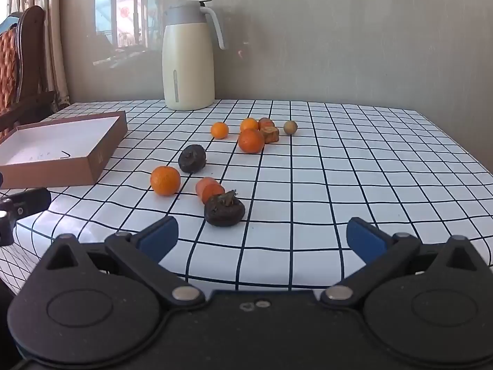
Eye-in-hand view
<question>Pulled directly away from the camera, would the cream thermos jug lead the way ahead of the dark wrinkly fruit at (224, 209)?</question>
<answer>yes</answer>
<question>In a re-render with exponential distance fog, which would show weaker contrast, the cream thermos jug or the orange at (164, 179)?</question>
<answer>the cream thermos jug</answer>
